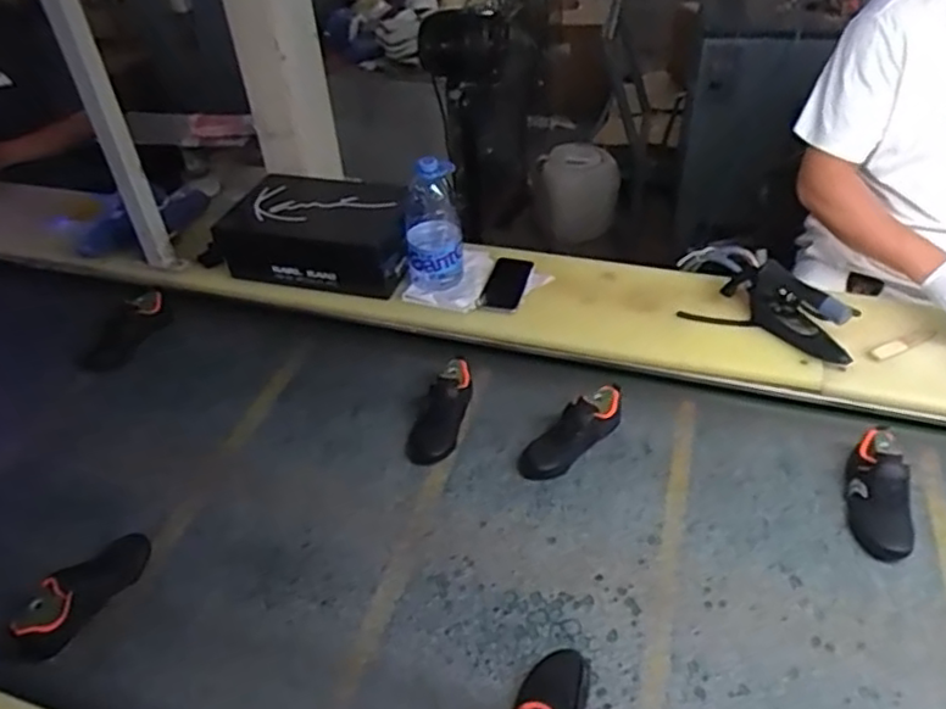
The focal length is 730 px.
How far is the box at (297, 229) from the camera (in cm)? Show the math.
Edges: (211, 228), (406, 253)
Actual size across the view ≈ 37.6 cm
Apparent size = √((406 − 211)² + (253 − 228)²) = 197 px
Distance = focal length × actual size ÷ apparent size = 730 × 37.6 ÷ 197 = 139.3 cm
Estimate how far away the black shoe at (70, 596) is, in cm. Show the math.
Edges: (17, 653), (146, 535)
Actual size across the view ≈ 23.0 cm
Apparent size = √((146 − 17)² + (653 − 535)²) = 175 px
Distance = focal length × actual size ÷ apparent size = 730 × 23.0 ÷ 175 = 95.9 cm
